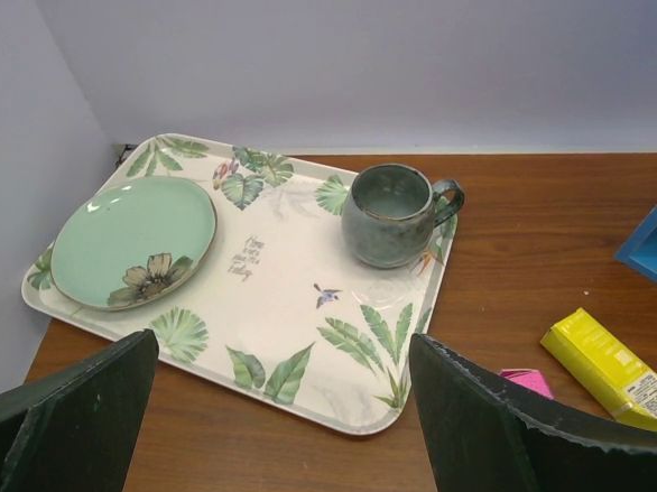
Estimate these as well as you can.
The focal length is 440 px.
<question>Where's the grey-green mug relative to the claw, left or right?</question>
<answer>Right!</answer>
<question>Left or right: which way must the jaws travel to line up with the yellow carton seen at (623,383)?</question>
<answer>The answer is right.</answer>
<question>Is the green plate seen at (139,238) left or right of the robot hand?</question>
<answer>Should be left.</answer>
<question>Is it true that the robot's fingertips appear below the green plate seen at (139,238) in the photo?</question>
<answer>Yes.</answer>
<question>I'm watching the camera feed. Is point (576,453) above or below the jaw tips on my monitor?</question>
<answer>In the frame, point (576,453) is below the jaw tips.</answer>
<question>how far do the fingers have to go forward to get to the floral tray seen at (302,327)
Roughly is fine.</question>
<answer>About 18 centimeters, forward only.</answer>
